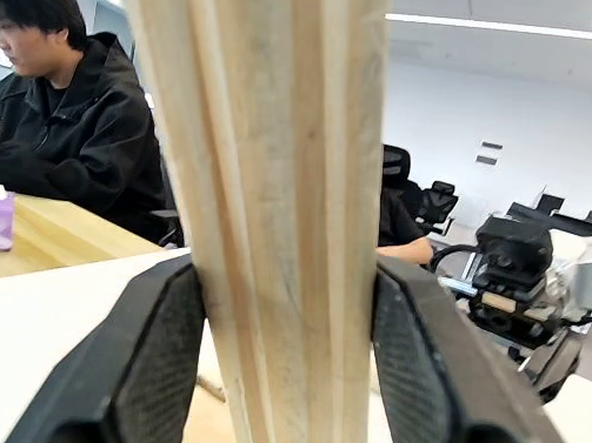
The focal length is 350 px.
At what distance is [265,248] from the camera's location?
7.4cm

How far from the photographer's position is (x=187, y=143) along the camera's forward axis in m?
0.068

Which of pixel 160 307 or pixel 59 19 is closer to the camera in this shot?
pixel 160 307

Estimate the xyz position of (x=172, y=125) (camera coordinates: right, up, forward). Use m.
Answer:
(-0.024, 0.019, 0.068)

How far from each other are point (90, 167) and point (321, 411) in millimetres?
877

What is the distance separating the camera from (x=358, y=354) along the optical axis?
0.293ft

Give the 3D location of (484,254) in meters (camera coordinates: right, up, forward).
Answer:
(0.129, -0.023, 0.252)

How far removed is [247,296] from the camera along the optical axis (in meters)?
0.081

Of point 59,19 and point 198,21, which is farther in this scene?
point 59,19

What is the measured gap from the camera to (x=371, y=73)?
6.3 cm

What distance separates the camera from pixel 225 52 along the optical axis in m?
0.061

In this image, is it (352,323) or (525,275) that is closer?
(352,323)

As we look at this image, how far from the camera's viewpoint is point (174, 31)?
0.200 feet

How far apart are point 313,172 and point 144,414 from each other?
0.168 ft

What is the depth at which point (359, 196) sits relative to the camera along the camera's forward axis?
7.1 centimetres

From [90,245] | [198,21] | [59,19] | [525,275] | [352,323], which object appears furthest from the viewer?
[59,19]

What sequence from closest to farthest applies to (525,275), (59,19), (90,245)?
1. (525,275)
2. (90,245)
3. (59,19)

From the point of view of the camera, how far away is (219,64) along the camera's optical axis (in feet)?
0.203

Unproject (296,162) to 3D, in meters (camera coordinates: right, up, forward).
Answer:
(0.000, 0.011, 0.067)

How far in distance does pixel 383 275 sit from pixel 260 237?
29 mm

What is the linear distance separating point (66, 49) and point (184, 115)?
1000mm

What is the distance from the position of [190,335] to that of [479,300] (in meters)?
0.231
